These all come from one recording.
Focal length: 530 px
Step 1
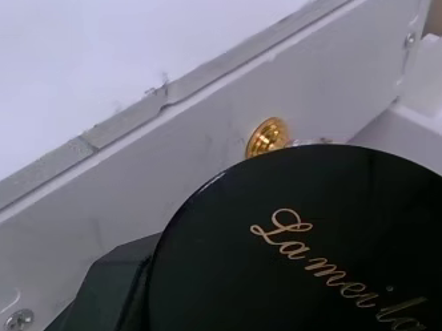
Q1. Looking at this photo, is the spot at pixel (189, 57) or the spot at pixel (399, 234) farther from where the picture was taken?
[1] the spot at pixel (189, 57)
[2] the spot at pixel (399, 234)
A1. [1] the spot at pixel (189, 57)

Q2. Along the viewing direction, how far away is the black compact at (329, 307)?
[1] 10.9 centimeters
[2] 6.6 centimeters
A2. [2] 6.6 centimeters

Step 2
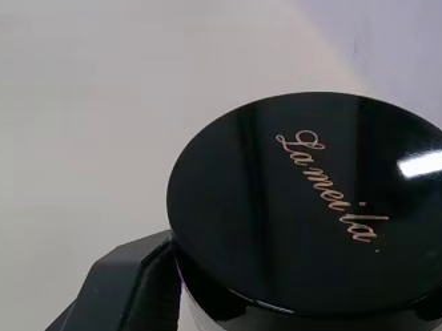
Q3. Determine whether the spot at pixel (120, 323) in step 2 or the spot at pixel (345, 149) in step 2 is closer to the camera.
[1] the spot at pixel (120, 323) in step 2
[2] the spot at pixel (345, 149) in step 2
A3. [1] the spot at pixel (120, 323) in step 2

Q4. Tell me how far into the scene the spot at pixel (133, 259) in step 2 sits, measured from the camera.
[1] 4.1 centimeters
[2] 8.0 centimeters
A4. [2] 8.0 centimeters

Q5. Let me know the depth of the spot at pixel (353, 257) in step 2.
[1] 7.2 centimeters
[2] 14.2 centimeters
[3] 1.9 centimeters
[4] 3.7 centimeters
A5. [1] 7.2 centimeters

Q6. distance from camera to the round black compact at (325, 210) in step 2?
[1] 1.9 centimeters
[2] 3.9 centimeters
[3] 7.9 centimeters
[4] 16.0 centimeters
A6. [3] 7.9 centimeters

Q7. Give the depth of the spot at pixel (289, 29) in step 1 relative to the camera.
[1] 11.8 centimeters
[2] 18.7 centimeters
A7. [1] 11.8 centimeters

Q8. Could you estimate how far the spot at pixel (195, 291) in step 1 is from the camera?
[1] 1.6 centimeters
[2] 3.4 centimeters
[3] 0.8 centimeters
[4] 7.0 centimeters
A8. [4] 7.0 centimeters

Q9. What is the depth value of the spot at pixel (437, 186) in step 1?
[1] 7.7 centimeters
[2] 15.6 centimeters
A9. [1] 7.7 centimeters

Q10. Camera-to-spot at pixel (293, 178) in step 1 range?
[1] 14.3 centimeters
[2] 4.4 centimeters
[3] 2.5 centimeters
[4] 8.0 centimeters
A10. [4] 8.0 centimeters

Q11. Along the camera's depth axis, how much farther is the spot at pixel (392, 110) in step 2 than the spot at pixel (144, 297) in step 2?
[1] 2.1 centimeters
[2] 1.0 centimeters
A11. [1] 2.1 centimeters

